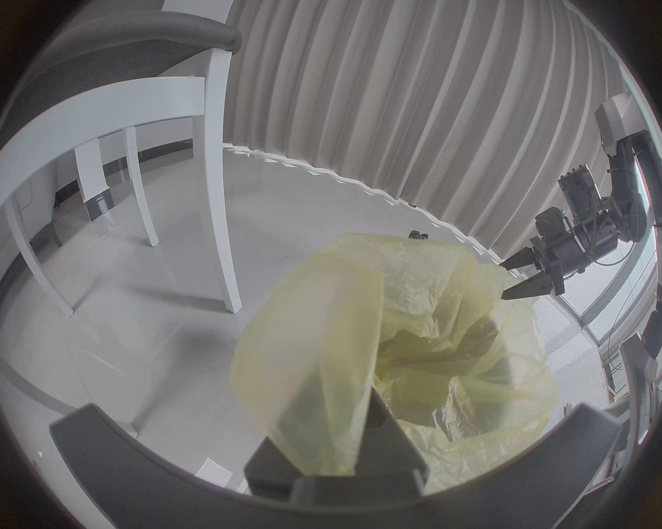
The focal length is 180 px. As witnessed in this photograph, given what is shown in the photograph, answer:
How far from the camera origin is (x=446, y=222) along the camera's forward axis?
116.4cm

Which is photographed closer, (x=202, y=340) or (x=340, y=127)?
(x=202, y=340)

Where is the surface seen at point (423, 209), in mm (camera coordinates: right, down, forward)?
(703, -422, 1225)

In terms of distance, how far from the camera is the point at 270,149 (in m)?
1.277

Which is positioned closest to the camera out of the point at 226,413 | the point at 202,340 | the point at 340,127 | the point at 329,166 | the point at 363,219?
the point at 226,413

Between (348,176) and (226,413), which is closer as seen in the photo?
(226,413)

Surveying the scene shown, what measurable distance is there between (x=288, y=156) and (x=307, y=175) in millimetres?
324

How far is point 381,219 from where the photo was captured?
2.929 ft

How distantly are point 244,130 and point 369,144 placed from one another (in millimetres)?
1098

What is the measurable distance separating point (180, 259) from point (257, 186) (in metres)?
0.592

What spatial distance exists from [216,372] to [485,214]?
61.51 inches

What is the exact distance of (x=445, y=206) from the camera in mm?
1081

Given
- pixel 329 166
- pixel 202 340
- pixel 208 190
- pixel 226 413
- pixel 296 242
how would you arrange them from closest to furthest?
pixel 208 190 → pixel 226 413 → pixel 202 340 → pixel 296 242 → pixel 329 166

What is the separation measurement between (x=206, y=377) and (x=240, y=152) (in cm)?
171.7

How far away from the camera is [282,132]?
3.917 ft

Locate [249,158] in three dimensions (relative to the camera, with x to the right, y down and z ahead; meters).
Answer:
(-0.635, -0.836, 1.200)

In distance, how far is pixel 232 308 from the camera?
0.343 metres

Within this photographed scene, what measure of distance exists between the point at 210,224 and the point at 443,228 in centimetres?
134.3

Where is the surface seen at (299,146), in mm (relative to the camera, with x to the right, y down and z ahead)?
(-239, -921, 1211)

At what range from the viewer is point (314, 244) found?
0.606 m

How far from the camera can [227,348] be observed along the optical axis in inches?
11.95

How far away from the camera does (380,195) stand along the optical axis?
1199 mm
